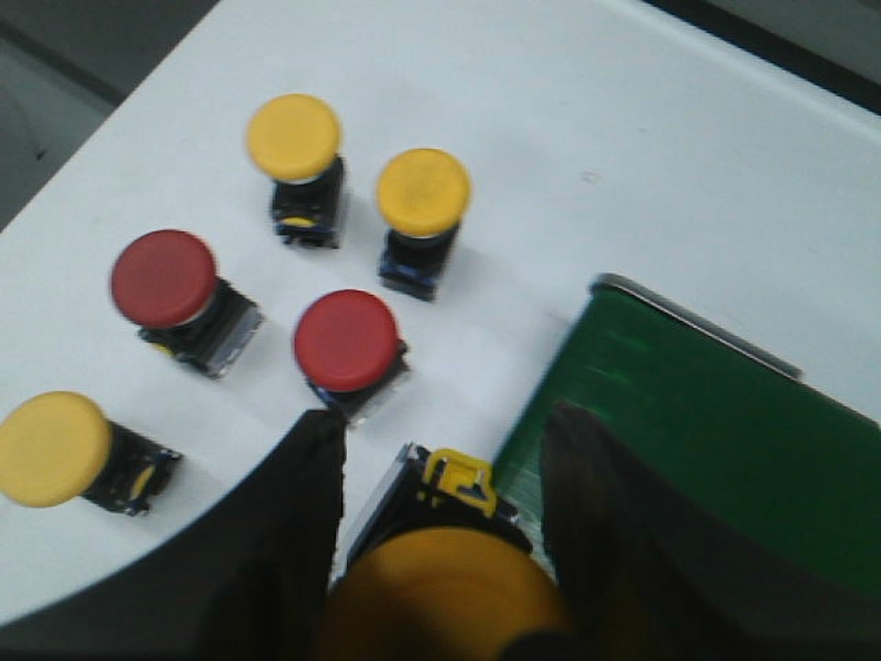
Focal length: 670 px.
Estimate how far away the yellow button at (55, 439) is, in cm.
21.9
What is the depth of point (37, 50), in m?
1.22
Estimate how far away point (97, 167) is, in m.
0.34
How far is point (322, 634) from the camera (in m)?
0.10
